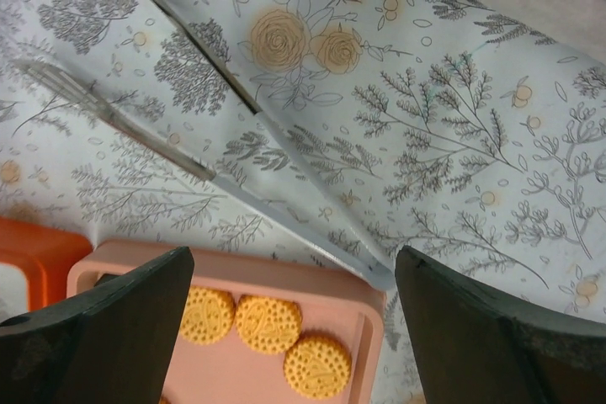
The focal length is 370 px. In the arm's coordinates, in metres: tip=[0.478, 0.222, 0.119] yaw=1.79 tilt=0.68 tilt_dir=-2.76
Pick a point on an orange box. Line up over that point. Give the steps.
Orange box: pixel (41, 250)
Where the gripper would land: (315, 199)
Error right in the picture ≈ -0.194 m
Error up in the picture ≈ -0.033 m
Picture right, in the arm's axes = (cos(yaw), sin(yaw)) = (cos(1.79), sin(1.79)) = (-0.217, 0.976)
Picture up, in the arm's axes = (-sin(yaw), cos(yaw)) = (-0.976, -0.217)
Move = error right × picture right + error up × picture up = -0.194 × (-0.217, 0.976) + (-0.033) × (-0.976, -0.217) = (0.074, -0.182) m
Target = tip + move = (0.478, 0.222) + (0.074, -0.182) = (0.552, 0.040) m
Distance to move = √(0.074² + (-0.182)²) = 0.196 m
Lined up already (within 0.02 m)? 0.196 ≥ 0.02, so no
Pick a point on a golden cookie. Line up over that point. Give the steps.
Golden cookie: pixel (268, 319)
Where the gripper would land: (315, 199)
Error right in the picture ≈ -0.030 m
Error up in the picture ≈ -0.081 m
Picture right, in the arm's axes = (cos(yaw), sin(yaw)) = (cos(1.79), sin(1.79)) = (-0.217, 0.976)
Picture up, in the arm's axes = (-sin(yaw), cos(yaw)) = (-0.976, -0.217)
Move = error right × picture right + error up × picture up = -0.030 × (-0.217, 0.976) + (-0.081) × (-0.976, -0.217) = (0.086, -0.012) m
Target = tip + move = (0.478, 0.222) + (0.086, -0.012) = (0.564, 0.210) m
Distance to move = √(0.086² + (-0.012)²) = 0.087 m
Lined up already (within 0.02 m)? 0.087 ≥ 0.02, so no
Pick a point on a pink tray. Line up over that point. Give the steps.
Pink tray: pixel (220, 374)
Where the gripper would land: (315, 199)
Error right in the picture ≈ -0.074 m
Error up in the picture ≈ -0.137 m
Picture right, in the arm's axes = (cos(yaw), sin(yaw)) = (cos(1.79), sin(1.79)) = (-0.217, 0.976)
Picture up, in the arm's axes = (-sin(yaw), cos(yaw)) = (-0.976, -0.217)
Move = error right × picture right + error up × picture up = -0.074 × (-0.217, 0.976) + (-0.137) × (-0.976, -0.217) = (0.150, -0.042) m
Target = tip + move = (0.478, 0.222) + (0.150, -0.042) = (0.628, 0.180) m
Distance to move = √(0.150² + (-0.042)²) = 0.156 m
Lined up already (within 0.02 m)? 0.156 ≥ 0.02, so no
